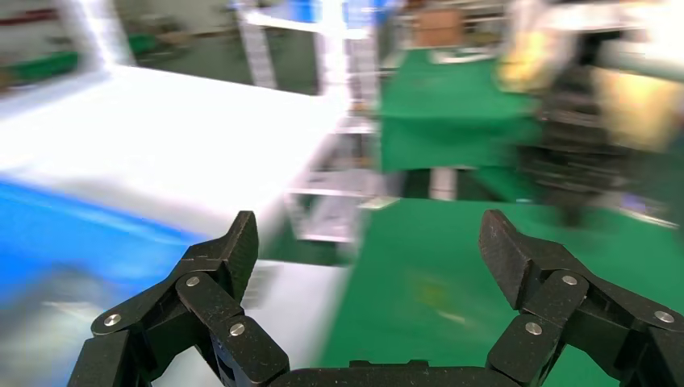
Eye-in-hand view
[request] How much distance separates the camera from point column 498, row 301?
(A) 560 millimetres
(B) 346 millimetres
[reply] (A) 560 millimetres
